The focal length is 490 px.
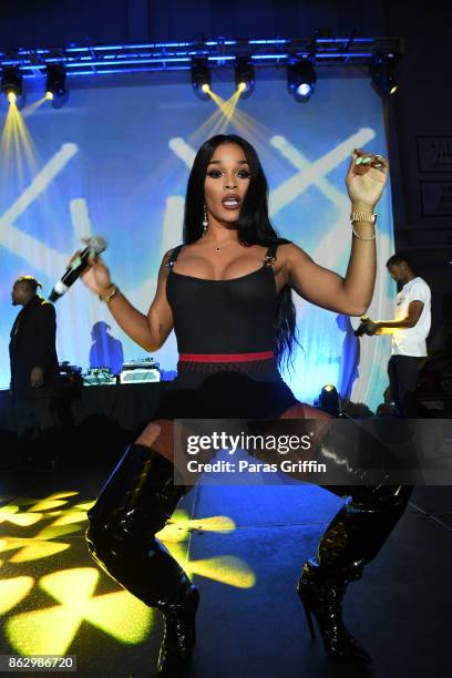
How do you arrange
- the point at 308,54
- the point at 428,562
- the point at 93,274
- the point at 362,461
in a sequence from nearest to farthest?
1. the point at 362,461
2. the point at 93,274
3. the point at 428,562
4. the point at 308,54

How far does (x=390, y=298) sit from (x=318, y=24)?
4.05 m

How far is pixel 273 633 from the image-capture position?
1621mm

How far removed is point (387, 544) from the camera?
235 centimetres

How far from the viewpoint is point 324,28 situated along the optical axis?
6684mm

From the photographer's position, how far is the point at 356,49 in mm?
6414

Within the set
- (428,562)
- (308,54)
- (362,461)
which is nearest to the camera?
(362,461)

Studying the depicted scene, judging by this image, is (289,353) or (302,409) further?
(289,353)

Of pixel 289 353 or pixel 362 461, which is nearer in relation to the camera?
pixel 362 461

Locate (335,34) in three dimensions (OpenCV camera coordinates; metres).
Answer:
(1.56, -4.35, 7.04)

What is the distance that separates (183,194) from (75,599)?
18.6 feet

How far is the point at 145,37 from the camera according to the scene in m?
6.84

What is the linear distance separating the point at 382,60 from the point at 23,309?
5.56m

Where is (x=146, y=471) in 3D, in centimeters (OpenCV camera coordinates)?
(-22, 36, 135)

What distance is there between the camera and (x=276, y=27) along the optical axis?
7016mm

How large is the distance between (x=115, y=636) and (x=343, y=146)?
663cm

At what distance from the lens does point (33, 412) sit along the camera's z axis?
4.25 m

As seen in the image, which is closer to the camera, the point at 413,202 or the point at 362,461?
the point at 362,461

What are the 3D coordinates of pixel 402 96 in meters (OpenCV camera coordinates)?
(2.53, -3.46, 7.05)

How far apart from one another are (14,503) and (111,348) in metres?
3.33

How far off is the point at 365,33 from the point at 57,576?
7.73 meters

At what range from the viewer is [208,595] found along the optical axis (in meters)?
1.92

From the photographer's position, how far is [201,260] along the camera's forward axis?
163 cm
